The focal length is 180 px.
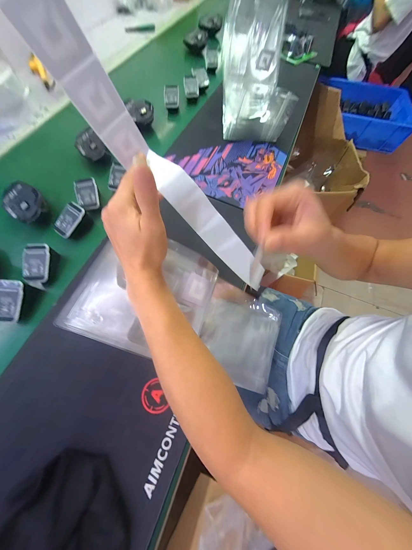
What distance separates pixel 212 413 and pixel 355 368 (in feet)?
0.919

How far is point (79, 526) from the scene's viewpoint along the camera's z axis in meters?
0.217

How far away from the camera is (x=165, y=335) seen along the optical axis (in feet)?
0.635

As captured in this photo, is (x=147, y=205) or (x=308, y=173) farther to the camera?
(x=308, y=173)

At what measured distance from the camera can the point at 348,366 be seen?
31.5 cm

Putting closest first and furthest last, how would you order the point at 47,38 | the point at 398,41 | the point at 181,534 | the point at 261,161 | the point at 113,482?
the point at 47,38
the point at 113,482
the point at 261,161
the point at 181,534
the point at 398,41

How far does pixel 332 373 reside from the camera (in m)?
0.328

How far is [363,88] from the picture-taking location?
1001 mm

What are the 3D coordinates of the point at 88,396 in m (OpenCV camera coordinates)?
(-0.228, 0.236, 0.345)

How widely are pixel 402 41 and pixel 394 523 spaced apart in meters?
1.977

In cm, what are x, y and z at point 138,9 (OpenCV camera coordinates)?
(-33.1, -129.6, 86.8)

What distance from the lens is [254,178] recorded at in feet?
1.485

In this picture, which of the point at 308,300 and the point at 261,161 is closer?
the point at 261,161

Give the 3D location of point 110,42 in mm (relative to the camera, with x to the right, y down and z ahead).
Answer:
(-437, -1065, 817)

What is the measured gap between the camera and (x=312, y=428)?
36.3cm

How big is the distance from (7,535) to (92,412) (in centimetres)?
13.6

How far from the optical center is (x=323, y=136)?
2.983ft

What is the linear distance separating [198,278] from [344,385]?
0.315m

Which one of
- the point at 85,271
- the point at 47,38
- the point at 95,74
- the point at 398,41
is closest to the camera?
the point at 47,38

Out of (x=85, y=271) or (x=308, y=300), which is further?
(x=308, y=300)

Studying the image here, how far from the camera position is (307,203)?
19.4 cm

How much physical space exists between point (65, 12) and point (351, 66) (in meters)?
1.655

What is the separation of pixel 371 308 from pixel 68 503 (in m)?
1.453
